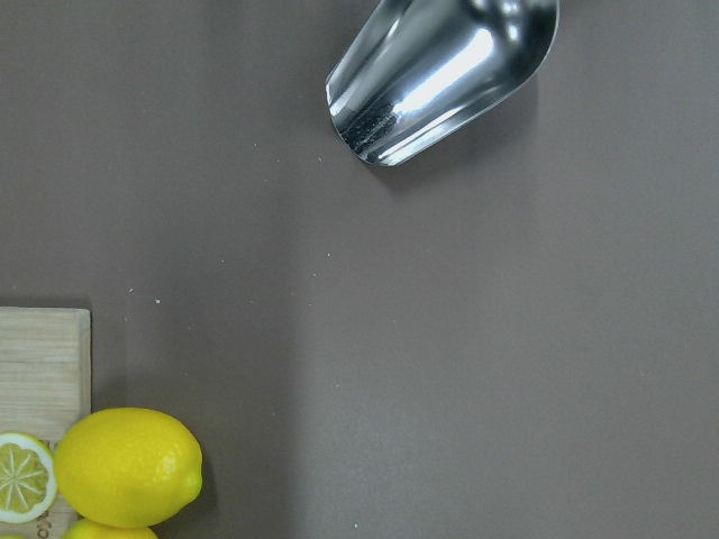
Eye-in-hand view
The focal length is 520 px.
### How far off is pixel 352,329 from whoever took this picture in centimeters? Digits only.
35

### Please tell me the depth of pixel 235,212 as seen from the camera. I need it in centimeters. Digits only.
35

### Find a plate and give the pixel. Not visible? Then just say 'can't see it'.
can't see it

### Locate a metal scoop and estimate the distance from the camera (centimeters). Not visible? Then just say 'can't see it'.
439,74, 32 centimeters

